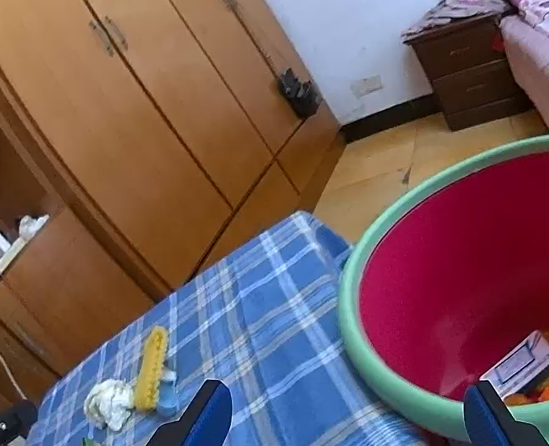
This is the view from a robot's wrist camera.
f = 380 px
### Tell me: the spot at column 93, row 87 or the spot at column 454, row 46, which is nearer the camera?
the spot at column 93, row 87

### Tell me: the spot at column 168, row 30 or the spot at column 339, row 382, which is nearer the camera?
the spot at column 339, row 382

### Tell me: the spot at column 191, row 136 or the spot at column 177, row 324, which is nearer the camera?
the spot at column 177, row 324

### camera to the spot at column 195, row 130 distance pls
approx. 1.28 m

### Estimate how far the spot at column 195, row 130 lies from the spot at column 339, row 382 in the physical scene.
approx. 1.18 m

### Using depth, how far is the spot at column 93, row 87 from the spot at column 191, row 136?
approx. 0.39 m

